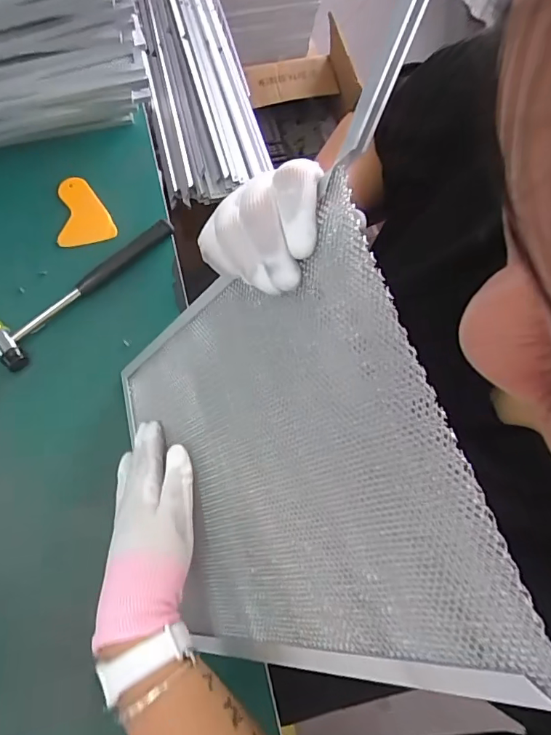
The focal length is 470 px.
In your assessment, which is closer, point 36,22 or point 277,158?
point 36,22

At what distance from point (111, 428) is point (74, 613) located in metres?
0.182

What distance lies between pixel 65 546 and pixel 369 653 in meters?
0.345

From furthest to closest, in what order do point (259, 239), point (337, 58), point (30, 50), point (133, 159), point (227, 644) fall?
point (337, 58) > point (133, 159) > point (30, 50) > point (227, 644) > point (259, 239)

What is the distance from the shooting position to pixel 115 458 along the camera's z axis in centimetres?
52.4

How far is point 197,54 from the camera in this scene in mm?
832

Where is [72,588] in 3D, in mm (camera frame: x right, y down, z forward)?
(-208, 219, 480)

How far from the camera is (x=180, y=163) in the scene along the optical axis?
29.83 inches

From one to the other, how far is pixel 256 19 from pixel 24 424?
145.6cm

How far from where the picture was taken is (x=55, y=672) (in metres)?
0.456

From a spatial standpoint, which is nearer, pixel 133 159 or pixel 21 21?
pixel 21 21

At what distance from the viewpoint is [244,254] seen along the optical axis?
0.910 ft

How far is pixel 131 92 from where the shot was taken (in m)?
0.531

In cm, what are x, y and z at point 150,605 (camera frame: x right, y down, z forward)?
(-8.5, 15.4, 32.0)

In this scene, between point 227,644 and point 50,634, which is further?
point 50,634

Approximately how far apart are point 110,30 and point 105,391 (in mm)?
404

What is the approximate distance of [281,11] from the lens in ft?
4.508

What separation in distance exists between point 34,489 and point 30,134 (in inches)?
17.31

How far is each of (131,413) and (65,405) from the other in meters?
0.087

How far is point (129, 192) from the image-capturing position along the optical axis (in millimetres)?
570

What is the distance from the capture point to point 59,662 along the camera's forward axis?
459mm

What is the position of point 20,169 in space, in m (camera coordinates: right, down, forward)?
(-0.339, -0.262, 0.570)

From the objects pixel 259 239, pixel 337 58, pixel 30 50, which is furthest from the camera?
pixel 337 58
